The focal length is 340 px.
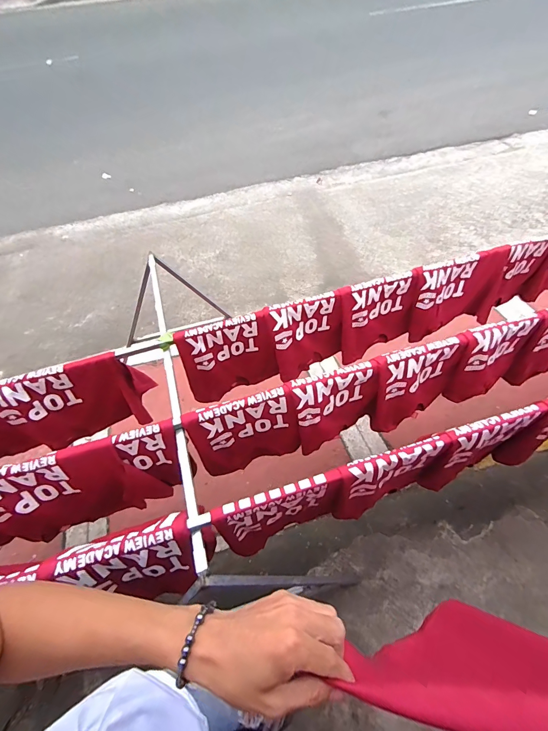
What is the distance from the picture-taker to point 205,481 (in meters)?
1.430

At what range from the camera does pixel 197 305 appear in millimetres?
2227

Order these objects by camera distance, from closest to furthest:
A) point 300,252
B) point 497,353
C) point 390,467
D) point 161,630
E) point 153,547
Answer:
1. point 161,630
2. point 153,547
3. point 390,467
4. point 497,353
5. point 300,252

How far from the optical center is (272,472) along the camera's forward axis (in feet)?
4.942

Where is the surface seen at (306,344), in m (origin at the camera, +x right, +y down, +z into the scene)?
(0.119, -0.077, 1.258)

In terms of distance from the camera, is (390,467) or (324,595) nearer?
(390,467)

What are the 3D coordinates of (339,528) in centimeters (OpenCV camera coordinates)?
(24.9, 62.2, 130.7)

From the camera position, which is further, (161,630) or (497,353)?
(497,353)

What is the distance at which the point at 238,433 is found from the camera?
977 mm

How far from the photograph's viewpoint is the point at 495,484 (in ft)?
4.485

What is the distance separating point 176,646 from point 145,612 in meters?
0.049

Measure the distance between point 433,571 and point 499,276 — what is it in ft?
3.636

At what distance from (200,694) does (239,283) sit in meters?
2.083

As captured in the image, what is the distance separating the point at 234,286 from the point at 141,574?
1822 millimetres

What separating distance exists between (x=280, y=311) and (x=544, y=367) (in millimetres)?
981

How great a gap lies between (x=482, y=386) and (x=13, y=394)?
1.476 meters

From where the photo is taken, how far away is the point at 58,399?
1.067 meters

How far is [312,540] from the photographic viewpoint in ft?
4.172

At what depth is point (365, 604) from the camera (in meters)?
1.162

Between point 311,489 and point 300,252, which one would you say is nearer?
point 311,489

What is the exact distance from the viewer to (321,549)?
4.133ft

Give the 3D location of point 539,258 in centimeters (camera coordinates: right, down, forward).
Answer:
(104.2, -42.1, 134.3)

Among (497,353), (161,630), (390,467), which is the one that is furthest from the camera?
(497,353)
